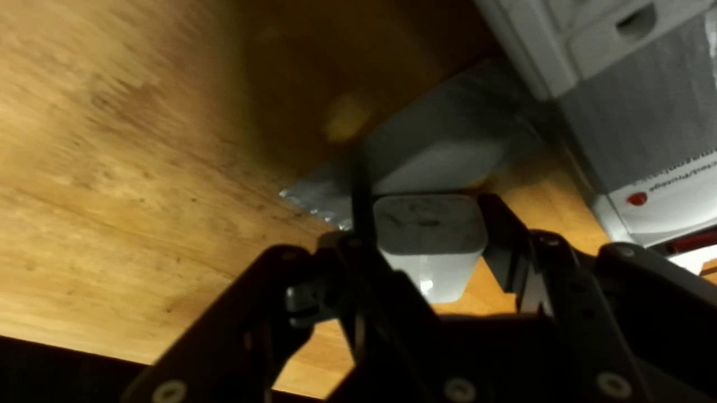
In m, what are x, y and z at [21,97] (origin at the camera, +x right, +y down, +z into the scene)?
(-0.101, -0.032, 0.123)

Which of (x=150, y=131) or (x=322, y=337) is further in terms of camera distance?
(x=322, y=337)

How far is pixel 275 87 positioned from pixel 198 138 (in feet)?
0.12

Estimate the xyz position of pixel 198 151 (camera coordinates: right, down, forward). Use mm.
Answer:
(-57, -18, 145)

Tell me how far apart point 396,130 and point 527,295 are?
2.63 inches

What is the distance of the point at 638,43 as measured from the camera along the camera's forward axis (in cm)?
8.6

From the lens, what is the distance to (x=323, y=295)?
0.12m

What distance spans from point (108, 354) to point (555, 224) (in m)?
0.30

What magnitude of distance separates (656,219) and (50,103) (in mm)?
194

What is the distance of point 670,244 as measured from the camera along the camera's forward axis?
14.3cm

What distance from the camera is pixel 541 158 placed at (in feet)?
0.51

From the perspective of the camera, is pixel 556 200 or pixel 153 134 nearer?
pixel 153 134

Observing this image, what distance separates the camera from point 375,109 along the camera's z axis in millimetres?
134

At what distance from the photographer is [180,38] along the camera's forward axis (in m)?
0.11

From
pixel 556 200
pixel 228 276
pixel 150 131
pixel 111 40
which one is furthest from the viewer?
pixel 228 276

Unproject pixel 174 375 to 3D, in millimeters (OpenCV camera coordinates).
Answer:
(-35, 32, 77)

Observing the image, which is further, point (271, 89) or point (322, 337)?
point (322, 337)

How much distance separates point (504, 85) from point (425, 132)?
0.095 ft

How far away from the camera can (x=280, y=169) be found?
0.15 meters

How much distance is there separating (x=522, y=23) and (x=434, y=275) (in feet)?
0.32

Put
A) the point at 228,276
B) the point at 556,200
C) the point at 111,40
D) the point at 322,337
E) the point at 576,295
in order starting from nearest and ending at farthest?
the point at 576,295
the point at 111,40
the point at 556,200
the point at 228,276
the point at 322,337

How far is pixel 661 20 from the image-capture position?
3.24 inches

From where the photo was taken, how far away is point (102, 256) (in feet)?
0.64
